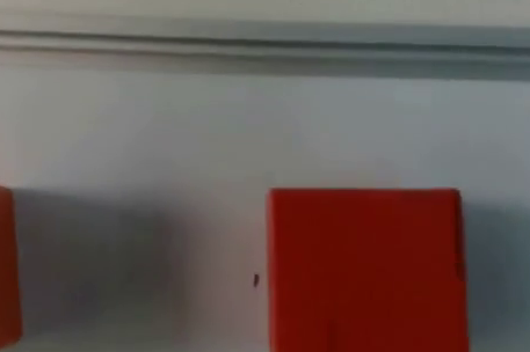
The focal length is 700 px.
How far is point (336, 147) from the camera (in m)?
0.236
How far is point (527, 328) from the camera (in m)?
0.231
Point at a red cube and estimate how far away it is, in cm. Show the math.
Position in the image: (368, 287)
Edge pixels: (269, 286), (465, 286)
Size in pixels = 465 − 269 = 196 px
Real size ≈ 4.9 cm
Depth = focal length × real size / size in pixels = 700 × 4.9 / 196 = 17.5 cm
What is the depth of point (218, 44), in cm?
23.9
